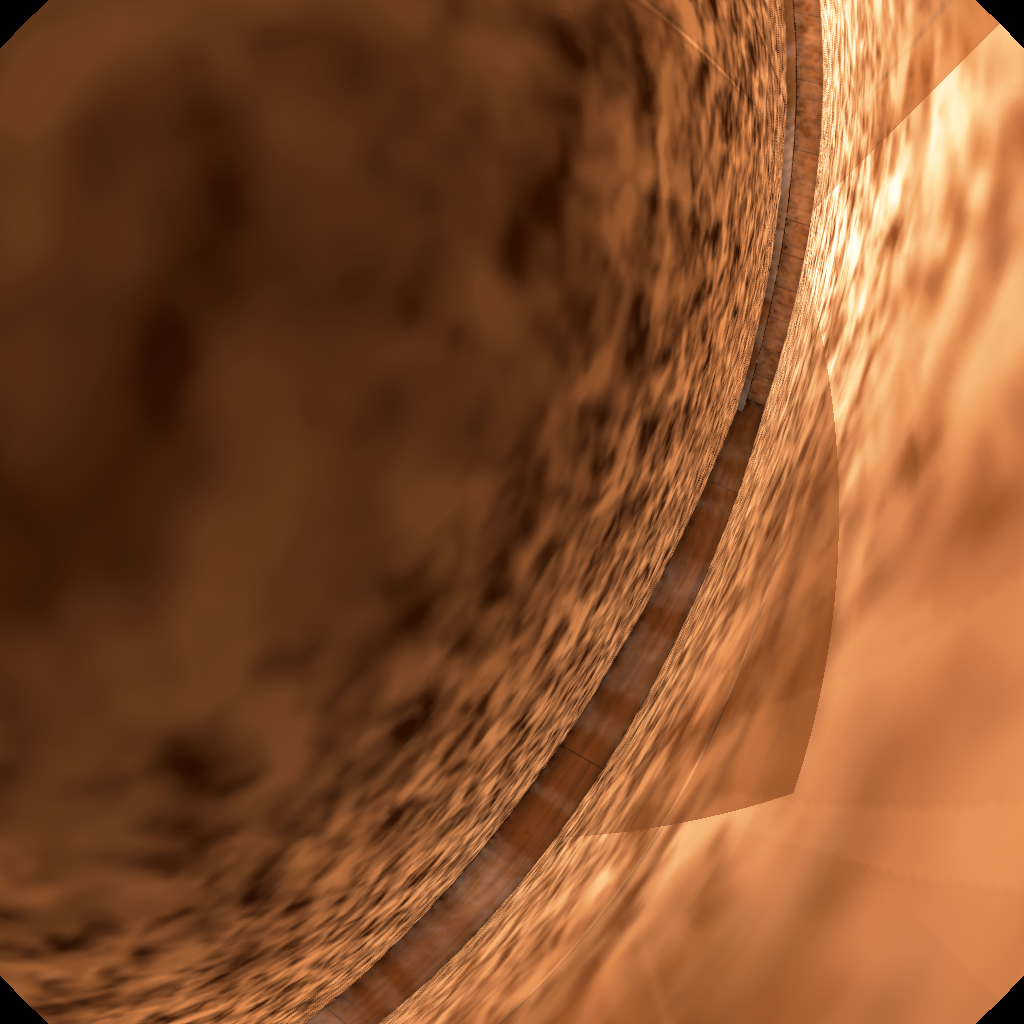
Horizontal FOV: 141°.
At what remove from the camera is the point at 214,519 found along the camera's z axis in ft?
0.21

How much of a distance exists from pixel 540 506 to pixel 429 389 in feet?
0.33

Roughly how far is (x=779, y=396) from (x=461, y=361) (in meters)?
0.89

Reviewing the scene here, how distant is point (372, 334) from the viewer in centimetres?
8.0

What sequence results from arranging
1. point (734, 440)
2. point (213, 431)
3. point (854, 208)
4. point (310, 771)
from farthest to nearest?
point (734, 440) → point (854, 208) → point (310, 771) → point (213, 431)

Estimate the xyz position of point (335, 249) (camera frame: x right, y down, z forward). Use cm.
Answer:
(-3.3, -4.9, 6.3)

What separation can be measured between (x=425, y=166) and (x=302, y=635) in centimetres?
11.6

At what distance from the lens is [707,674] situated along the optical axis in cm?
26.4

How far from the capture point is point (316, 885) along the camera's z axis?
0.497 ft

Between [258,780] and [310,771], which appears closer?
[258,780]

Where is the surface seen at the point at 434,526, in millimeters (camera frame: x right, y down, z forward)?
(-24, 5, 128)

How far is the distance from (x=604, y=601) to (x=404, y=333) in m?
0.41

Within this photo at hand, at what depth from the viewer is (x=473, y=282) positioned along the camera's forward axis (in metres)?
0.10

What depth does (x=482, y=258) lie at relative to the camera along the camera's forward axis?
9.5 centimetres

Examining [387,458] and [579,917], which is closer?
[387,458]

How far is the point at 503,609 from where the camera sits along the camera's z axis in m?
0.20

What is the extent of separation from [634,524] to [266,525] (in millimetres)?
383

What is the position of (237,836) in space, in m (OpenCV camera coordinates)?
(-0.096, 0.114, 0.091)

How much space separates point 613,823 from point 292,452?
324 millimetres

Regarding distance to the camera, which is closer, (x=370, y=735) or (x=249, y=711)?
(x=249, y=711)

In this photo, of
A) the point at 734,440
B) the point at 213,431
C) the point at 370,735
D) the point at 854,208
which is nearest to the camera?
the point at 213,431

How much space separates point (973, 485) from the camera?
0.04m

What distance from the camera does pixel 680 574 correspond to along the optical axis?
1137 mm
